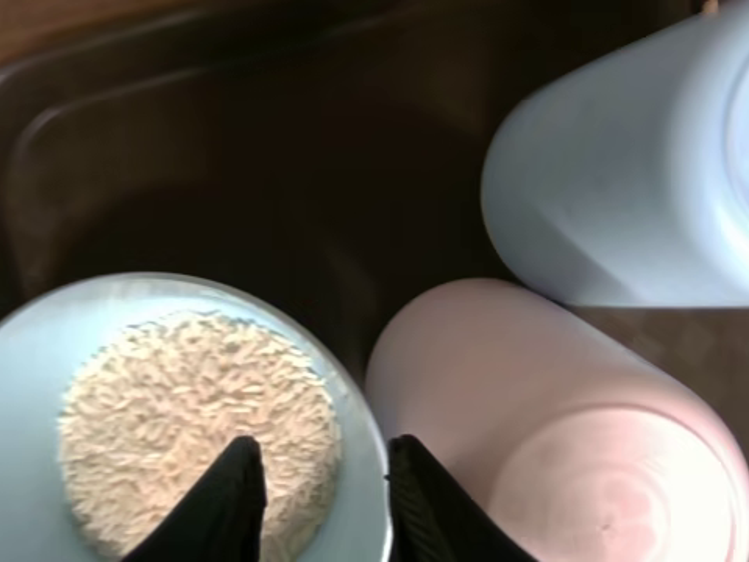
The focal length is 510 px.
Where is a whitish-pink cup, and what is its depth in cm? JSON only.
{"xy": [582, 445], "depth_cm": 8.6}
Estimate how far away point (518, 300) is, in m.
0.15
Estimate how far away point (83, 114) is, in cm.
16.8
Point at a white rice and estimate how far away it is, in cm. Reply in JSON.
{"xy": [198, 381], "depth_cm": 16.2}
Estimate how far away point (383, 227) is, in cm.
16.9
